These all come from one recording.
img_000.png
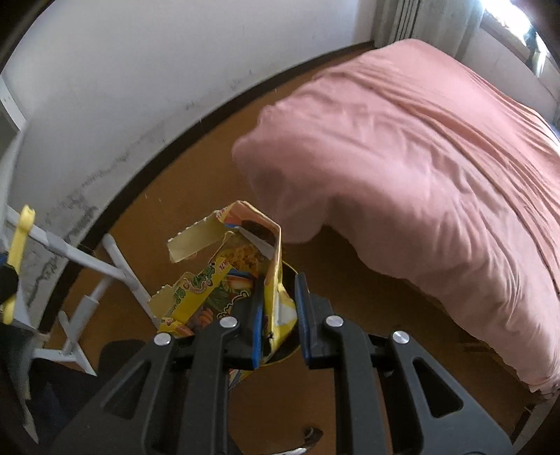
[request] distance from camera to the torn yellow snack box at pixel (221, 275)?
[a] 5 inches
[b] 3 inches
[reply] a
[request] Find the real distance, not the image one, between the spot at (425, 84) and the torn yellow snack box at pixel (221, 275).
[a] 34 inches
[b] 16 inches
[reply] a
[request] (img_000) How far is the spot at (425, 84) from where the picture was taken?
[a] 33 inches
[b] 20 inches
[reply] b
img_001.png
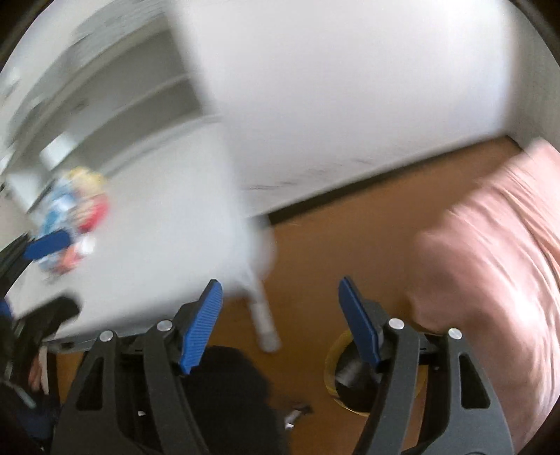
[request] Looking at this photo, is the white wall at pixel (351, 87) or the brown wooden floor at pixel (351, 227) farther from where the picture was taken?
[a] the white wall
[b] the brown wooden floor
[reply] b
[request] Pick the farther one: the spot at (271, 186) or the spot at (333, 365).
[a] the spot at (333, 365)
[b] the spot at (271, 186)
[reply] b
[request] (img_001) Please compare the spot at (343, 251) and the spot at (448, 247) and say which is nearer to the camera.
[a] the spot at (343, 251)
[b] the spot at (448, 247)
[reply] b
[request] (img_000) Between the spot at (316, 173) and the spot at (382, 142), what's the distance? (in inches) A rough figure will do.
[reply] 7 inches
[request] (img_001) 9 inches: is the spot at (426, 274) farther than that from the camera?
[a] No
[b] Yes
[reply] b
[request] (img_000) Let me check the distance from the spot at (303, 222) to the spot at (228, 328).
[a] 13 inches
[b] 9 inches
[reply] a
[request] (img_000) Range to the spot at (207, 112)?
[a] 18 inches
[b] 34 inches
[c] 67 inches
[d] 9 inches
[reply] b
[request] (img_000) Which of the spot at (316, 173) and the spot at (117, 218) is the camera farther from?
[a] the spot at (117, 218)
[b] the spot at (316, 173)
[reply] a
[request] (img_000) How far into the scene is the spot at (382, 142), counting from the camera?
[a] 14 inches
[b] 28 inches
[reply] a
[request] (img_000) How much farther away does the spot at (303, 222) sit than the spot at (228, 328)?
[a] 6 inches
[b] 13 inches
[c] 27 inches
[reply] b
